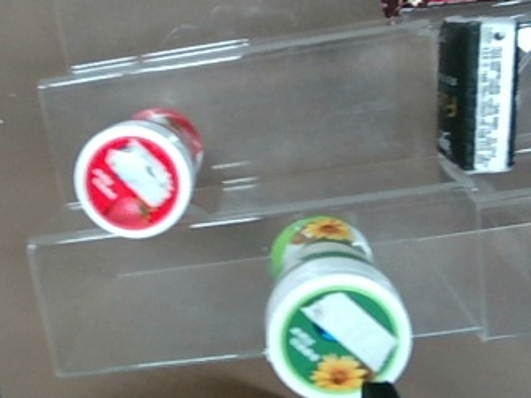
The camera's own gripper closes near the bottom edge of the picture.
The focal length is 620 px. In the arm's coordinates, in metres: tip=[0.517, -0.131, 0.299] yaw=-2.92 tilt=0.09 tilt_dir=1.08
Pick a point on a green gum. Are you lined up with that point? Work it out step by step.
Green gum: pixel (332, 320)
Going straight down, the gripper lands at: (224, 216)
Gap right in the image ~ 0.046 m
Gap up in the image ~ -0.018 m
Image right, in the arm's axes = (cos(yaw), sin(yaw)) = (cos(-2.92), sin(-2.92)) = (-0.976, -0.220)
Image up, in the arm's axes = (-sin(yaw), cos(yaw)) = (0.220, -0.976)
Move = gap right * image right + gap up * image up = 0.046 * (-0.976, -0.220) + (-0.018) * (0.220, -0.976) = (-0.049, 0.007) m
Goal = tip + move = (0.517, -0.131) + (-0.049, 0.007) = (0.468, -0.124) m
Length of the move = sqrt((-0.049)**2 + 0.007**2) = 0.049 m
Lined up (within 0.02 m)? 0.049 >= 0.02, so no
